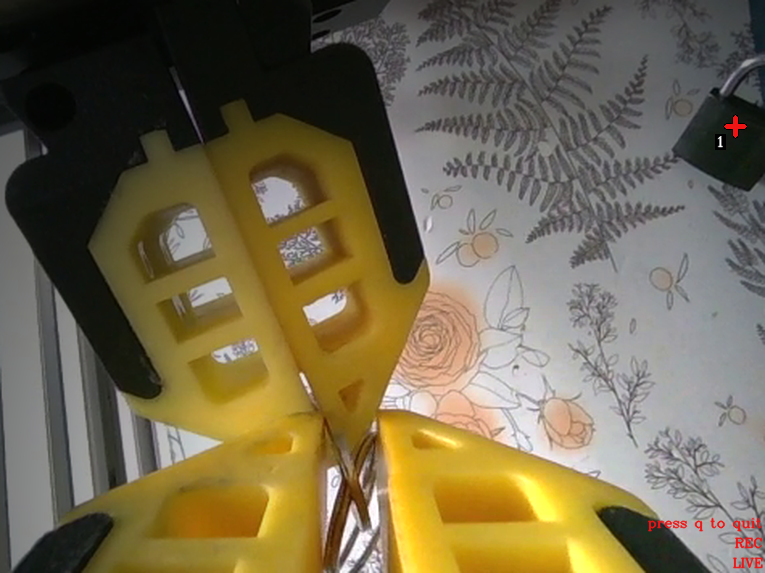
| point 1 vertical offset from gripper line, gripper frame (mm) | 2 up |
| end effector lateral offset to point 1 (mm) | 140 right |
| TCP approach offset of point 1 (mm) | 144 |
